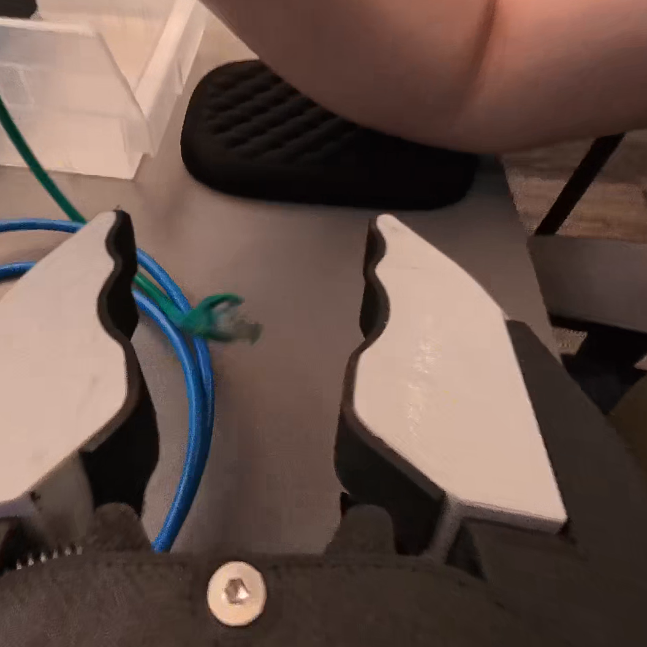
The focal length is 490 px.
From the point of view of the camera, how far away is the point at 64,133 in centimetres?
24.0

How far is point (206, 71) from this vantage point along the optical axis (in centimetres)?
34.2

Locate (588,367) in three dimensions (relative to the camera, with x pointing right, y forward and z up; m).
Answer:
(0.208, 0.447, -0.029)

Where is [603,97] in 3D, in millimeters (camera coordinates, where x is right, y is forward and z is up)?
(137, 256, 115)

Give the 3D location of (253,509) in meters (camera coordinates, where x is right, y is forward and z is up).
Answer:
(-0.030, 0.203, -0.070)

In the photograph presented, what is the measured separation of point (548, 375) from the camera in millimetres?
87

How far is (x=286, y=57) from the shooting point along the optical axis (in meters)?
0.22

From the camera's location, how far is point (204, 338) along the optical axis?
22.6 centimetres

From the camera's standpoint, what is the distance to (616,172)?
1.45 m

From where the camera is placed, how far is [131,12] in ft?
1.16

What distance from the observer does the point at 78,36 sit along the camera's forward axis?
0.18 m

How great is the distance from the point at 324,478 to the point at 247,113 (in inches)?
8.51

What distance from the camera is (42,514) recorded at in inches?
2.45
